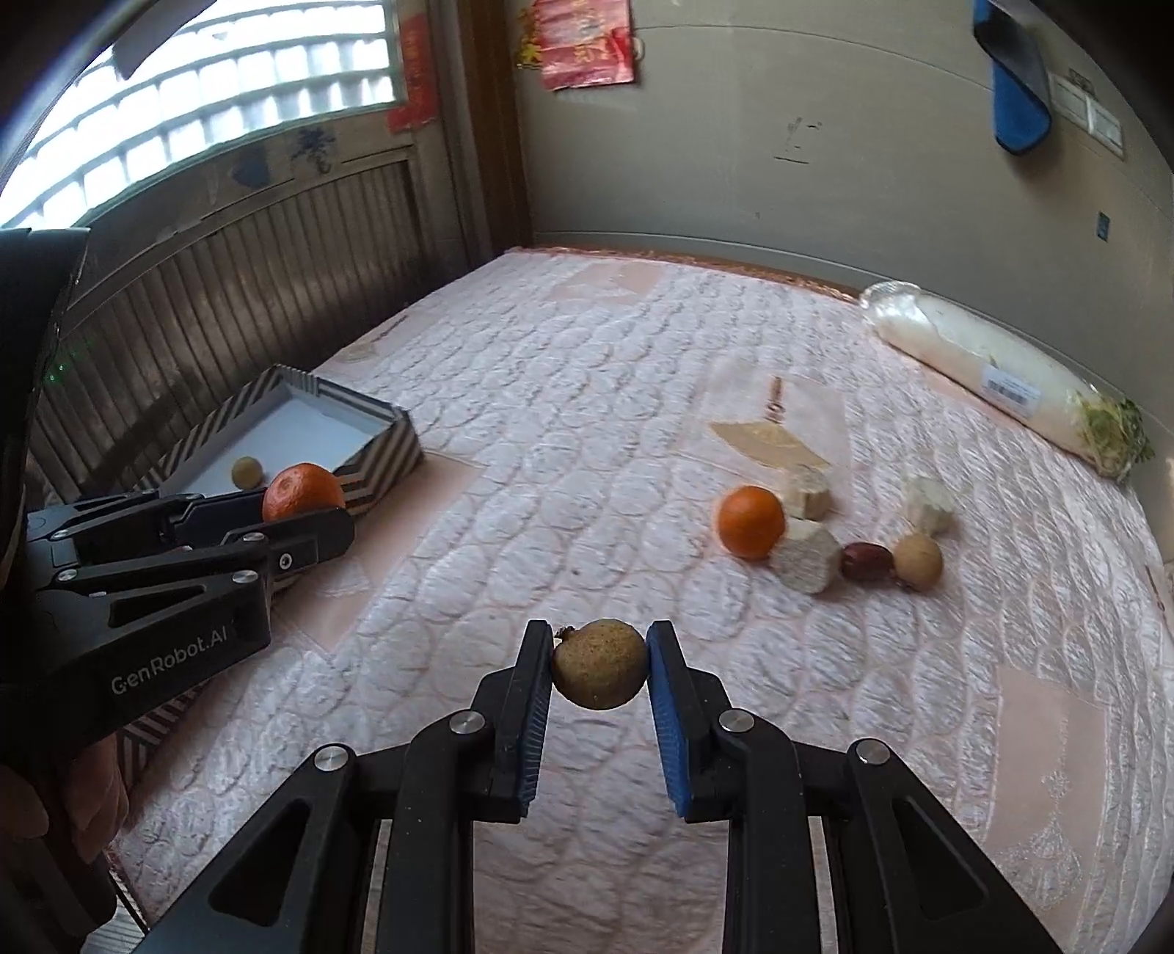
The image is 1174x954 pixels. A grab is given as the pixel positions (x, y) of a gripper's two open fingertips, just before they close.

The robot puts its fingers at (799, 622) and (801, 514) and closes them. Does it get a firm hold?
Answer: Yes

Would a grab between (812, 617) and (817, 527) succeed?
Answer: Yes

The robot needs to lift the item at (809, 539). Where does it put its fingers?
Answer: [[781, 596], [865, 534]]

